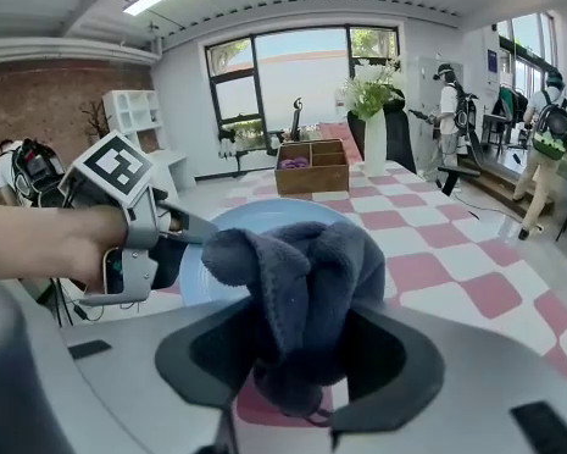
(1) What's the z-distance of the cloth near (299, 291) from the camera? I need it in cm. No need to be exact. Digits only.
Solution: 8
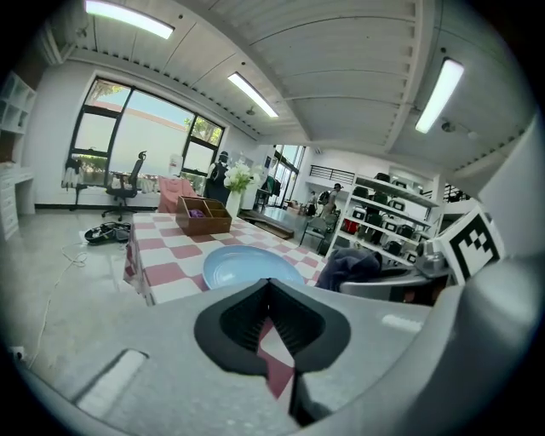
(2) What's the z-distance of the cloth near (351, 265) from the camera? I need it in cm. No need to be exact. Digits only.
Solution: 14
